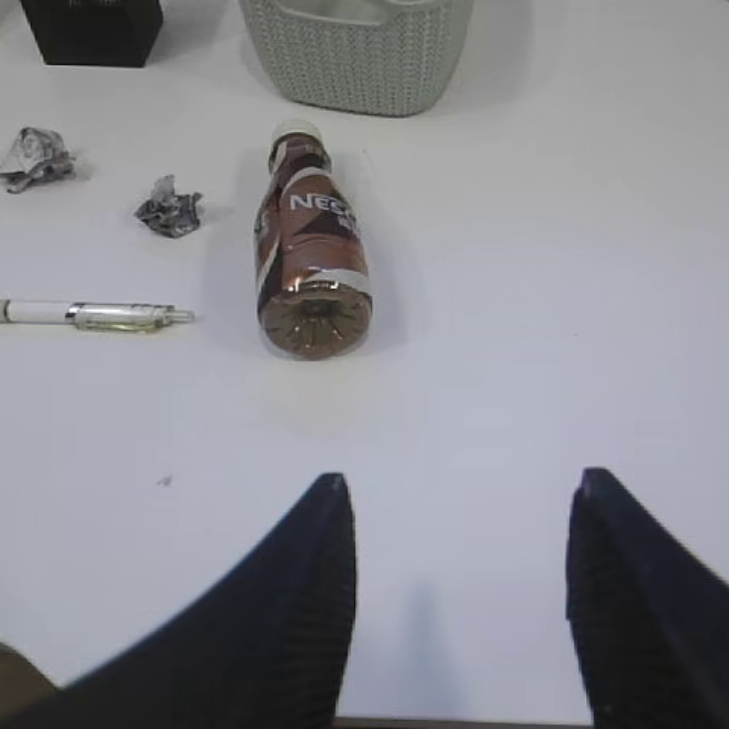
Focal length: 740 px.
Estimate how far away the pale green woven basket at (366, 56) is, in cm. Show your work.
Physical span ≈ 13.6 cm
Edges: (260, 58), (457, 58)
Span in the image = 457 - 260 = 197 px
Distance from the camera = focal length · physical span / span in the image = 740 · 13.6 / 197 = 51.1 cm
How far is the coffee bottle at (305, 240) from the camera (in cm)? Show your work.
Physical span ≈ 5.4 cm
Edges: (255, 243), (358, 238)
Span in the image = √((358 - 255)² + (243 - 238)²) = 103 px
Distance from the camera = focal length · physical span / span in the image = 740 · 5.4 / 103 = 38.8 cm
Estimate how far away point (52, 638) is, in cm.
30.8
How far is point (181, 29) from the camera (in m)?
0.59
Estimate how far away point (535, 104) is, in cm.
56.3
